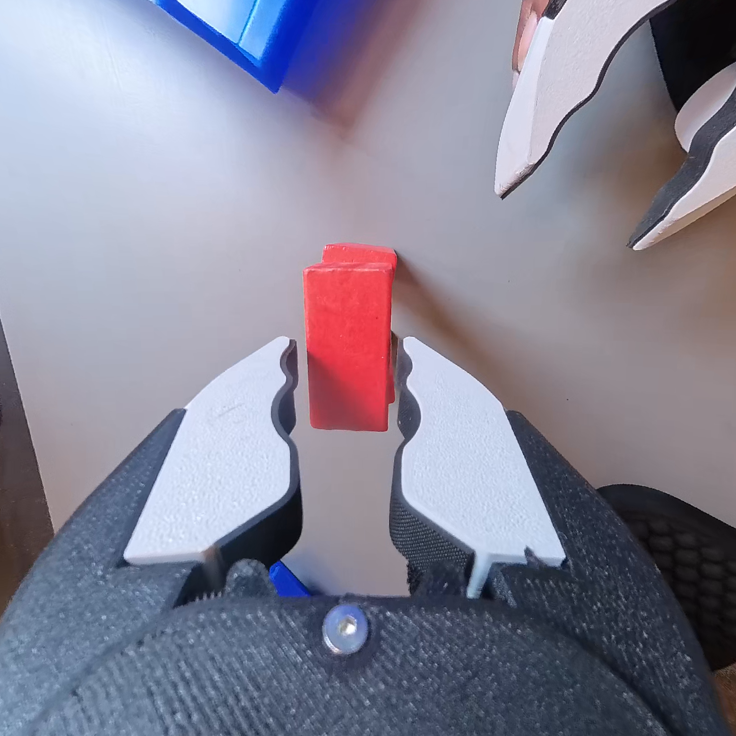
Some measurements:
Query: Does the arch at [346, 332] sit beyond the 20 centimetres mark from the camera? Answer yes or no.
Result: No.
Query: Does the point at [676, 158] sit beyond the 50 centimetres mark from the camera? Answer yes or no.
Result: No.
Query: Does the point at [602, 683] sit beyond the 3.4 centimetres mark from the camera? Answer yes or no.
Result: Yes.
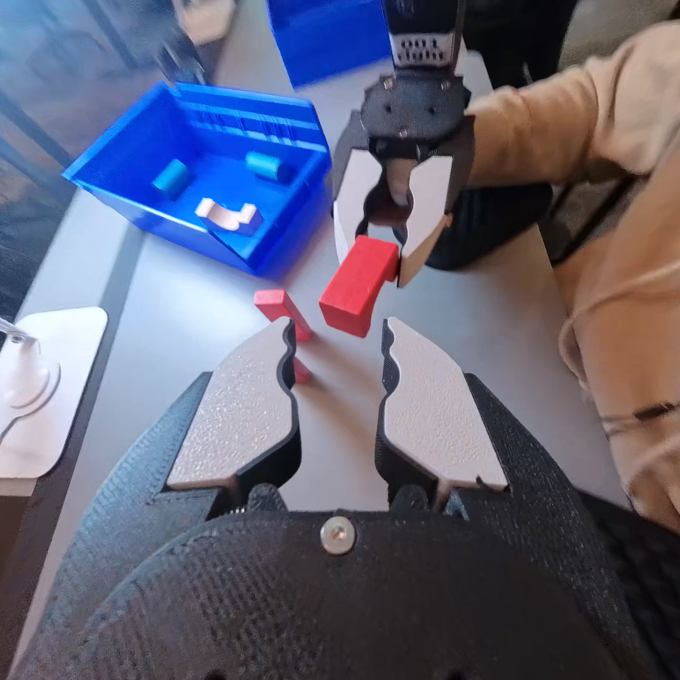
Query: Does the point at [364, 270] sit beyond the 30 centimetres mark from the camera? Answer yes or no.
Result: No.
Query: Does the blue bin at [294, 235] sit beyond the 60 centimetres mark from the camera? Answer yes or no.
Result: No.
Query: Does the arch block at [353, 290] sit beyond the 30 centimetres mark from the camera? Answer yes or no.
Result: No.
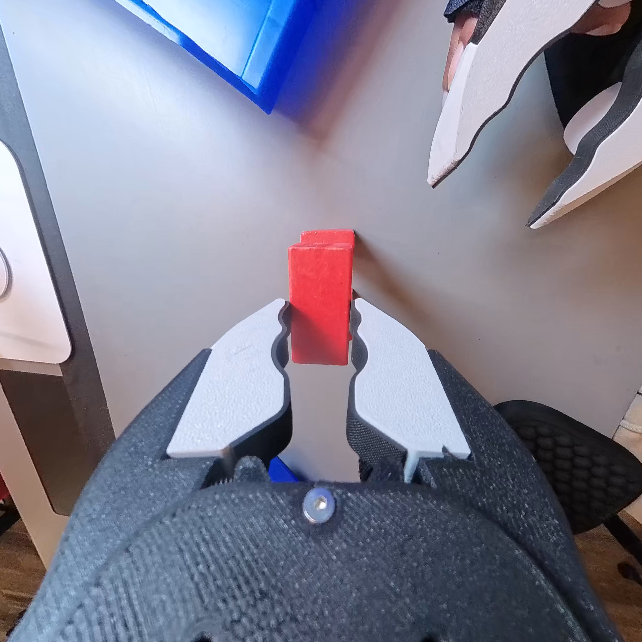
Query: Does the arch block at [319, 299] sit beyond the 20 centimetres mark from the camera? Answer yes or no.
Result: No.
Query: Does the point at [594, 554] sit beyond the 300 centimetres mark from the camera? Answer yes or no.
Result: No.
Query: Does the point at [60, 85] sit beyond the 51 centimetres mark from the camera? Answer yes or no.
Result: No.
